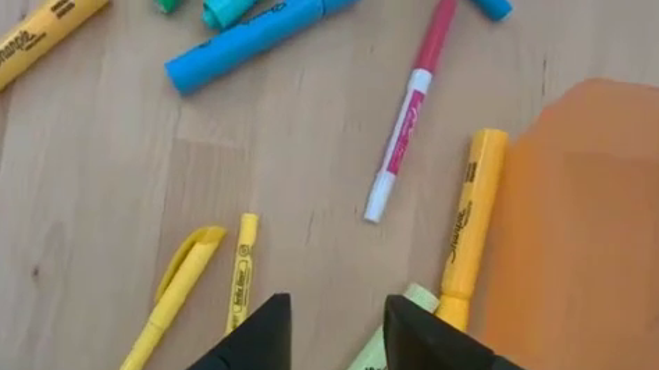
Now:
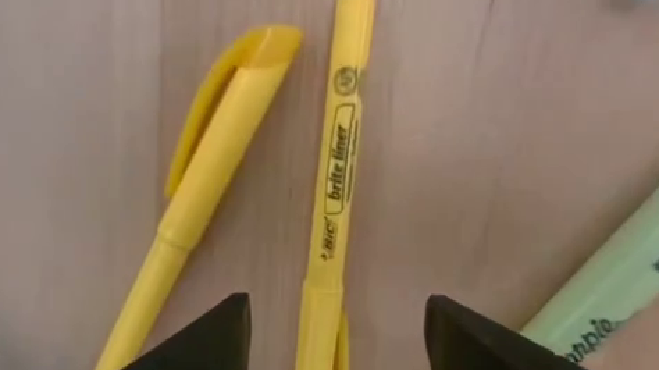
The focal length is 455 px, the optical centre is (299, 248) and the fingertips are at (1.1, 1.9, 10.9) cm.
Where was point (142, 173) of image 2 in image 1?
[143, 291]
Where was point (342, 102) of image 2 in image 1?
[242, 259]
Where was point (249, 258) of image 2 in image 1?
[195, 336]
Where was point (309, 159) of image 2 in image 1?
[226, 285]
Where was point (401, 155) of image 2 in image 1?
[271, 285]
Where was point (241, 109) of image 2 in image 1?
[195, 261]
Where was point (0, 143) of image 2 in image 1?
[74, 274]
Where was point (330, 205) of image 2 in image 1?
[235, 307]
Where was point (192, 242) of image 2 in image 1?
[166, 326]
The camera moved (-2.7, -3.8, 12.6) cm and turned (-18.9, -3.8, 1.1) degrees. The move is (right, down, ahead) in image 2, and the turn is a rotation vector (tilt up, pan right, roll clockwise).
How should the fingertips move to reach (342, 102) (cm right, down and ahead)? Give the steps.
In image 1: (242, 259)
Lens distortion: small
Corrected for the turn = (242, 259) rotated by (18.9, 3.8, -1.1) degrees = (269, 106)
Disparity in x = 269 - 342 = -73 px
Pixels from centre = 269 - 299 = -30 px
Depth = (focal length · move right - pixels from centre · move ahead) / disparity = (455 · (-2.7) - (-30) · 12.6) / (-73) = (-1228.5 - (-378)) / (-73) = -850.5 / (-73) = 11.7 cm
Right of the camera = (x - centre x) · depth / focal length = (342 - 299) · 11.7 / 455 = 1.1 cm
Down from the camera = (y - centre y) · depth / focal length = (102 - 248) · 11.7 / 455 = -3.8 cm
From the fingertips = (right, down, depth) - fingertips = (1.1, -3.8, 11.7) - (1.1, 1.9, 10.9) = (0.0, -5.7, 0.8) cm
Is that point where the fingertips would close? no
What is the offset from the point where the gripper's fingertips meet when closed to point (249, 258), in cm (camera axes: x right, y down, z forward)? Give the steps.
In image 1: (195, 336)
Lens distortion: small
Corrected for the turn = (195, 336) rotated by (18.9, 3.8, -1.1) degrees = (228, 186)
Disparity in y = 186 - 258 = -72 px
Pixels from centre = 186 - 248 = -62 px
Depth = (focal length · move down - pixels from centre · move ahead) / disparity = (455 · (-3.8) - (-62) · 12.6) / (-72) = (-1729 - (-781.2)) / (-72) = -947.8 / (-72) = 13.2 cm
Right of the camera = (x - centre x) · depth / focal length = (249 - 299) · 13.2 / 455 = -1.5 cm
Down from the camera = (y - centre y) · depth / focal length = (258 - 248) · 13.2 / 455 = 0.3 cm
From the fingertips = (right, down, depth) - fingertips = (-1.5, 0.3, 13.2) - (1.1, 1.9, 10.9) = (-2.6, -1.6, 2.3) cm
Is that point where the fingertips would close? no
